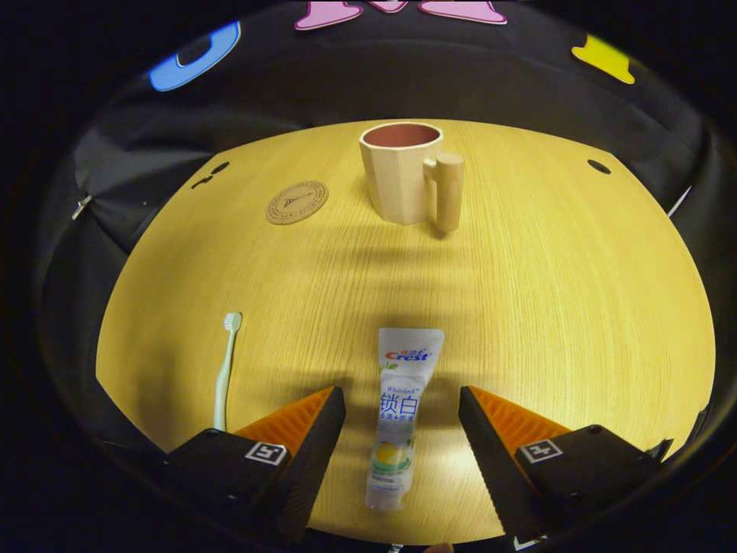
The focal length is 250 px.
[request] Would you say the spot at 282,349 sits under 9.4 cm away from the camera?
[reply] no
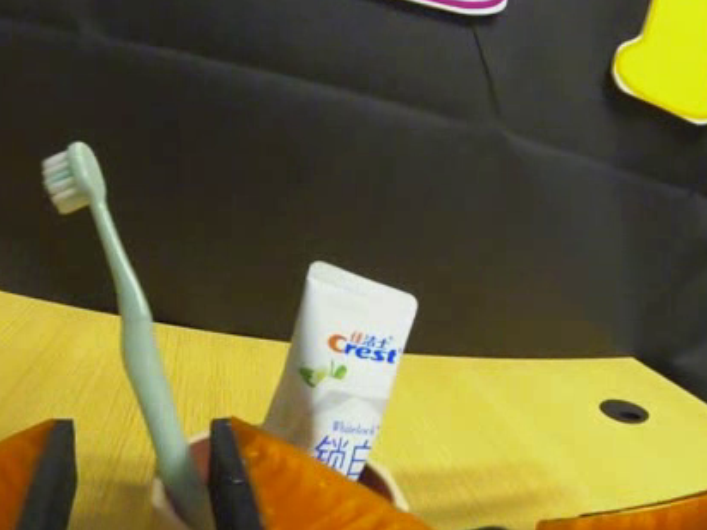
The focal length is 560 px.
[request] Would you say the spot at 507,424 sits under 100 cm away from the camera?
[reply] yes
